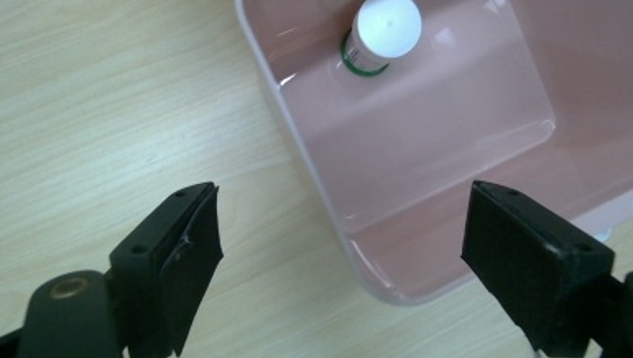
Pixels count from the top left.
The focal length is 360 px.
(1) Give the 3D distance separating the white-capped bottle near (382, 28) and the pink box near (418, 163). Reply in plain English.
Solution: It's about 0.108 m.
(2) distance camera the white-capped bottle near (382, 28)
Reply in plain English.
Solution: That's 0.215 m.
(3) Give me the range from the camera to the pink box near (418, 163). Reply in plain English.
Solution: Looks like 0.278 m.
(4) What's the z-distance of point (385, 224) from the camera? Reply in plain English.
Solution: It's 0.276 m away.
